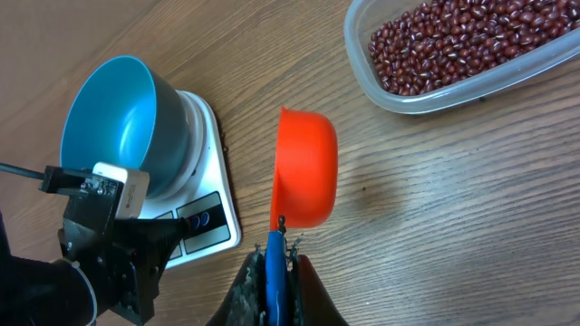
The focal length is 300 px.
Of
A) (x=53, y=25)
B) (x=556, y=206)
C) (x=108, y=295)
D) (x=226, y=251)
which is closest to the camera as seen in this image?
(x=556, y=206)

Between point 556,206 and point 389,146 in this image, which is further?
point 389,146

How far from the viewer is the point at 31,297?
0.620 feet

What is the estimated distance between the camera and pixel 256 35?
0.376 metres

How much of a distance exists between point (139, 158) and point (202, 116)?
0.344 feet

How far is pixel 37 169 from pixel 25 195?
5.6cm

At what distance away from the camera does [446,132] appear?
9.90 inches

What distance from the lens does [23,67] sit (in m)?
0.569

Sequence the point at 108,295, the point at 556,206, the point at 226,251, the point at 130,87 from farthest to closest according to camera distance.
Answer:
the point at 130,87, the point at 226,251, the point at 108,295, the point at 556,206

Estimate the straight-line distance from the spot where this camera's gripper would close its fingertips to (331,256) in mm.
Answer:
194

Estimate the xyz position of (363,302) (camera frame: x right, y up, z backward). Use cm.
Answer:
(6.7, -12.3, -25.6)

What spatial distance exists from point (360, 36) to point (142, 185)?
0.219m

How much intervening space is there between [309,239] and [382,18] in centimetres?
21.2

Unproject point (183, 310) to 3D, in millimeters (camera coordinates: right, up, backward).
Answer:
(-123, -175, -345)

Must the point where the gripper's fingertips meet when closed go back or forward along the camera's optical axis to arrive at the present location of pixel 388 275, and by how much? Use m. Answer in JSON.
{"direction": "forward", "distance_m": 0.156}

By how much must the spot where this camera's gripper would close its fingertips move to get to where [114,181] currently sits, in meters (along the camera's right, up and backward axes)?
(-0.134, 0.019, -0.132)

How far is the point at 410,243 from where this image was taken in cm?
24.8

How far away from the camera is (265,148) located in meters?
0.335

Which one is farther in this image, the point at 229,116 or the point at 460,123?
the point at 229,116

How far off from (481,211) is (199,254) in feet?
0.916

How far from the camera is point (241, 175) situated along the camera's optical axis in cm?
34.4

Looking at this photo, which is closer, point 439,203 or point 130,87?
point 439,203

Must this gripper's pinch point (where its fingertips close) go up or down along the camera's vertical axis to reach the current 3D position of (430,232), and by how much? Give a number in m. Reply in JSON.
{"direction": "down", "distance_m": 0.024}

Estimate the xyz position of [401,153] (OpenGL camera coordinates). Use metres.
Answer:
(0.103, 0.007, -0.266)

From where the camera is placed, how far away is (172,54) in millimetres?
450

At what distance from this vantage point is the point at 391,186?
264 millimetres

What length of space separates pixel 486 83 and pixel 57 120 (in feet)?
2.323
